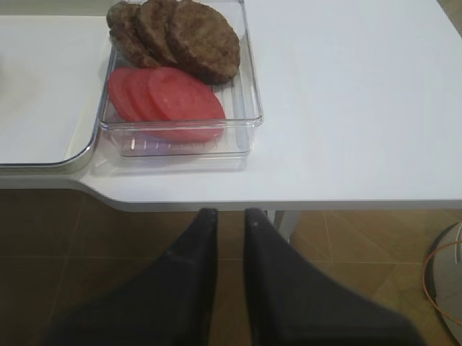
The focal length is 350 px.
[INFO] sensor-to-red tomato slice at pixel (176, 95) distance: 321 mm
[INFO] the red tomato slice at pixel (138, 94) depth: 299 mm
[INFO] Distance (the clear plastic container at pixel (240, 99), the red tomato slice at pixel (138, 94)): 113 mm
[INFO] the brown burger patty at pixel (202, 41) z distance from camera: 361 mm
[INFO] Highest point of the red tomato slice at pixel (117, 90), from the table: 52 mm
